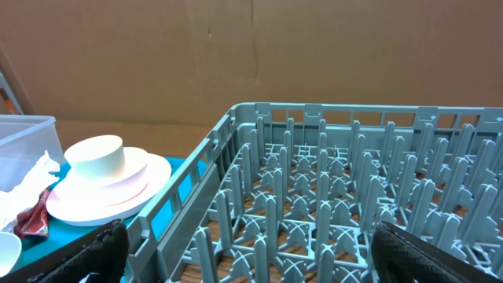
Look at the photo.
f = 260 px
From which side should air be blown at the red wrapper at x=32, y=226 to move it away from the photo's middle, right or left?
right
Which side of the red wrapper at x=32, y=226 do I put my fingers on to slide it closer to the gripper, left or right, in the camera view?
left
